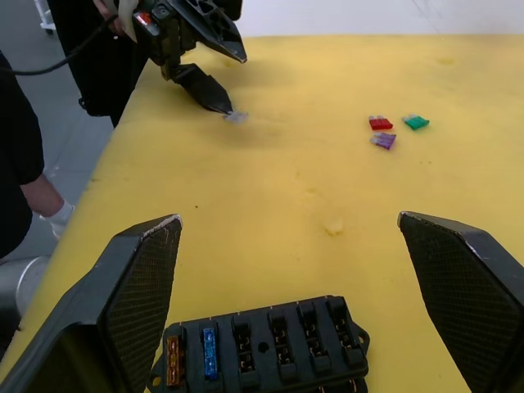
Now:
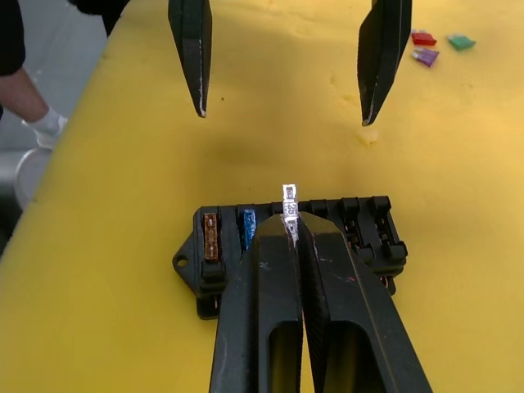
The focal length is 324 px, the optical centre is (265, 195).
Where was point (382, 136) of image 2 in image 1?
[347, 225]
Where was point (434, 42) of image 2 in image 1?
[390, 126]
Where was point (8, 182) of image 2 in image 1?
[11, 295]
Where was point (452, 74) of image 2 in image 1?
[411, 153]
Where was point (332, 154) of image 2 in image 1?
[299, 249]
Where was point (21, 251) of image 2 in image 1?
out of view
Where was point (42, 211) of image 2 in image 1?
[28, 339]
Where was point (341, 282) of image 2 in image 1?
on the gripper
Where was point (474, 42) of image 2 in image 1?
[428, 121]
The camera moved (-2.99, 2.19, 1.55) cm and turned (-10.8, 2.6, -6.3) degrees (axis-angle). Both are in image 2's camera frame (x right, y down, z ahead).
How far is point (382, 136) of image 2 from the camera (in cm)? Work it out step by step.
Match in image 1: (347, 225)
Lens distortion: small
With the camera's turn undone = (347, 225) rotated by (10.8, -2.6, 6.3) degrees = (331, 172)
Parallax in x = 331 - 382 = -51 px
Pixels from centre = 331 - 265 = 66 px
Depth = (focal length * move right - pixels from centre * move ahead) / parallax = (324 * (-2.99) - 66 * 1.55) / (-51) = (-968.76 - 102.3) / (-51) = -1071.06 / (-51) = 21.0 cm
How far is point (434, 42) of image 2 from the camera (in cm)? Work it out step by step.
Match in image 1: (390, 126)
Lens distortion: small
With the camera's turn undone = (390, 126) rotated by (10.8, -2.6, 6.3) degrees = (390, 75)
Parallax in x = 390 - 434 = -44 px
Pixels from centre = 390 - 265 = 125 px
Depth = (focal length * move right - pixels from centre * move ahead) / parallax = (324 * (-2.99) - 125 * 1.55) / (-44) = (-968.76 - 193.75) / (-44) = -1162.51 / (-44) = 26.4 cm
